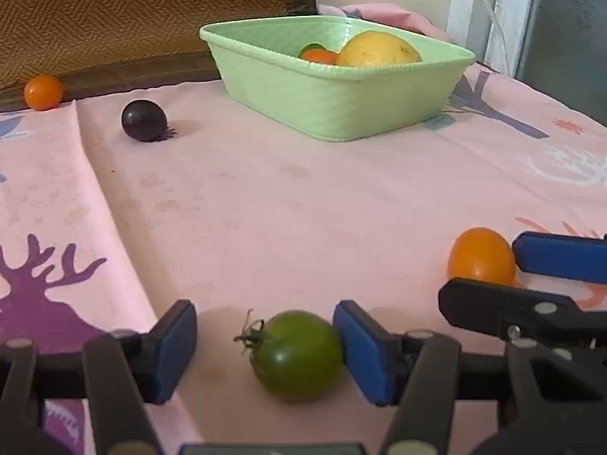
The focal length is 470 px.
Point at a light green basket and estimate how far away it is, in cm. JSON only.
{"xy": [325, 102], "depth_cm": 27.9}
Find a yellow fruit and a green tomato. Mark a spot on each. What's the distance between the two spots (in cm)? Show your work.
Yellow fruit: pixel (374, 47), depth ≈ 29.9 cm
Green tomato: pixel (297, 358), depth ≈ 13.1 cm
Difference across the image ≈ 16.0 cm
Depth difference = 29.9 − 13.1 = 16.8 cm
Distance = √(difference across the image² + depth difference²) = √(16.0² + 16.8²) = 23.2 cm
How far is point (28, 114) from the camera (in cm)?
33.7
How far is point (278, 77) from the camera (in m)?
0.29
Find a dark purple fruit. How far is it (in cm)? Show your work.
Position in the image: (145, 122)
Opposite edges: (122, 125), (166, 116)
Size in the image = √((166 − 122)² + (125 − 116)²) = 45 px
Real size ≈ 2.8 cm
Depth = focal length × real size ÷ size in the image = 470 × 2.8 ÷ 45 = 29.2 cm
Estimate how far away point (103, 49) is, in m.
0.43
